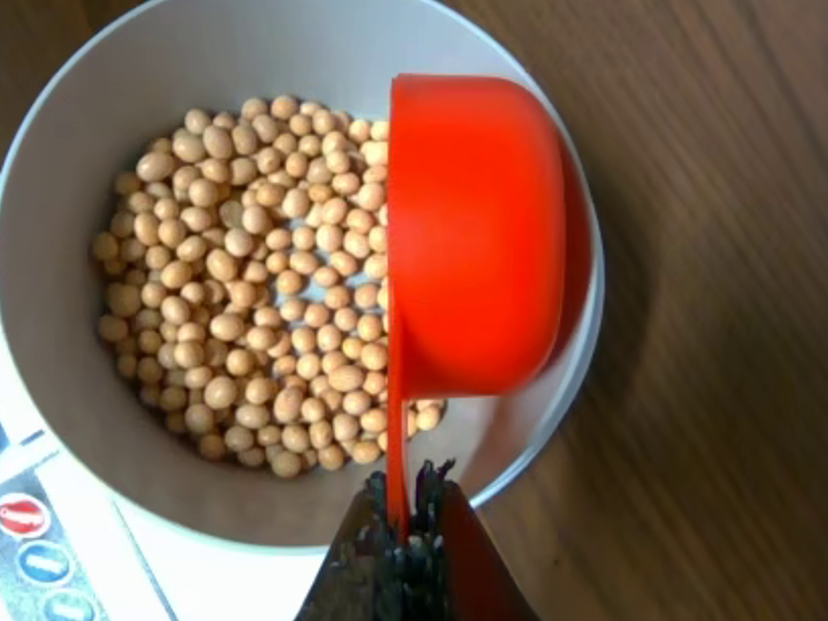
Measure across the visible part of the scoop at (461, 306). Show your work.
Physical size ≈ 3.0 cm
Edges: (388, 306), (561, 306)
Size in pixels = 561 − 388 = 173 px
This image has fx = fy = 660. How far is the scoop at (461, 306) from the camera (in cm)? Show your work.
Distance = focal length × physical size / size in pixels = 660 × 3.0 / 173 = 11.4 cm
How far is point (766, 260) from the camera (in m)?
0.231
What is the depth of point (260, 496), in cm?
14.4
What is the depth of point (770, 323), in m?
0.228
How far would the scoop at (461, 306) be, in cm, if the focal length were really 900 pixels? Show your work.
Distance = focal length × physical size / size in pixels = 900 × 3.0 / 173 = 15.6 cm
